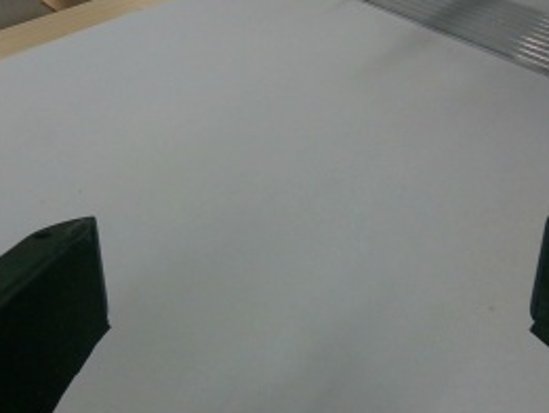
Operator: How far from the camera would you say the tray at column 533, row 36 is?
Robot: ~361 millimeters
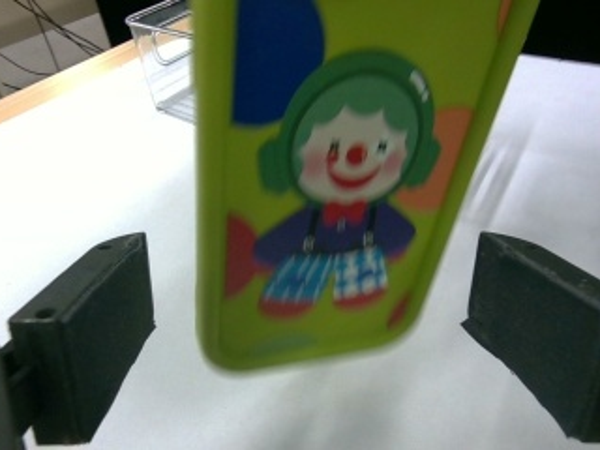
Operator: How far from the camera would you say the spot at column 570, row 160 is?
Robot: ~287 millimeters
